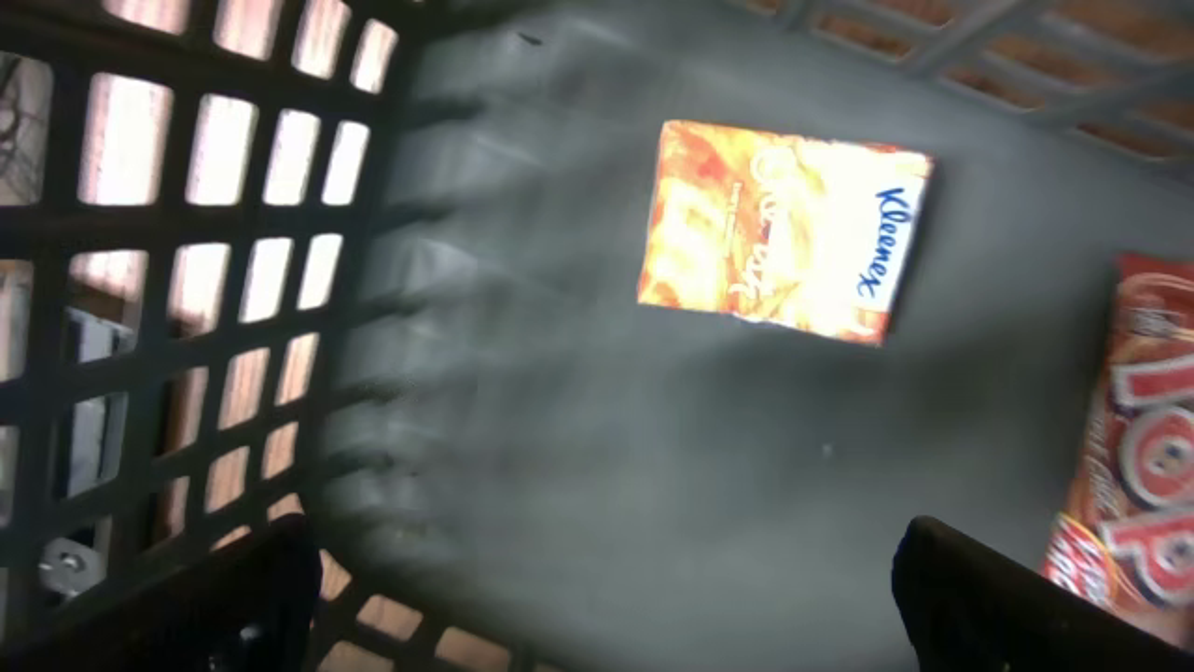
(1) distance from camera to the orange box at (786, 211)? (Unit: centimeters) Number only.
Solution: 16.4
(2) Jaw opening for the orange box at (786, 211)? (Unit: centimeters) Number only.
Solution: 6.9
